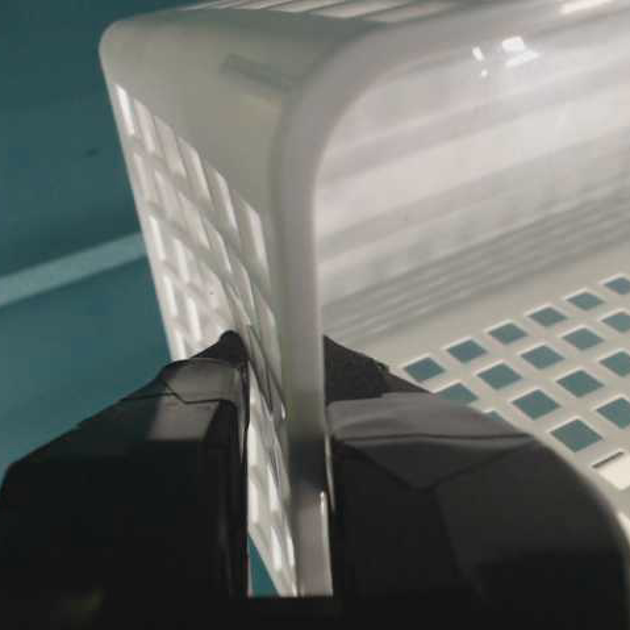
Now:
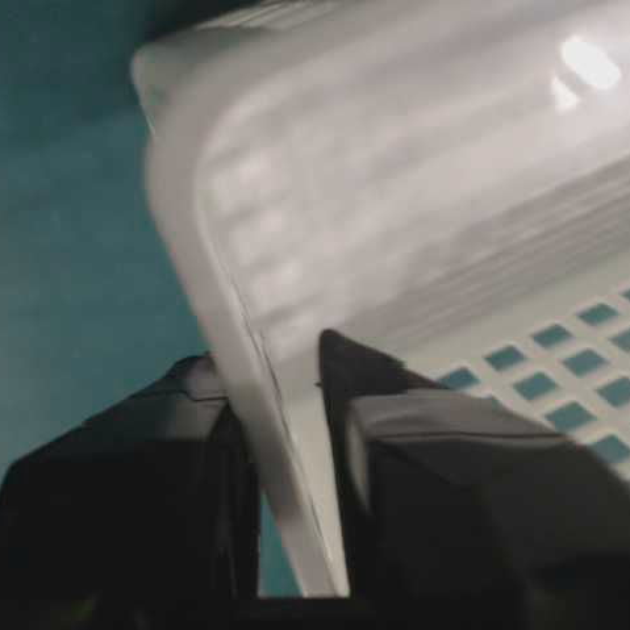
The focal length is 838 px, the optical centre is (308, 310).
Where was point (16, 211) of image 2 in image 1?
out of view
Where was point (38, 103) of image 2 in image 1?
out of view
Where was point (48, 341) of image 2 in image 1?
out of view
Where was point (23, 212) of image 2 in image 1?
out of view
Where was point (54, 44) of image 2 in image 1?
out of view
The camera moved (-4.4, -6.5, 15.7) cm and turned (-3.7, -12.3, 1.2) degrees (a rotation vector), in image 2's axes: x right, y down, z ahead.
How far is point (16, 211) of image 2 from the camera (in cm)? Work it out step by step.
Match in image 1: out of view, so can't triangulate
Estimated depth ≈ 20.5 cm
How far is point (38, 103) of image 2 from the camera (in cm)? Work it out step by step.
Match in image 1: out of view, so can't triangulate
Estimated depth ≈ 19.8 cm
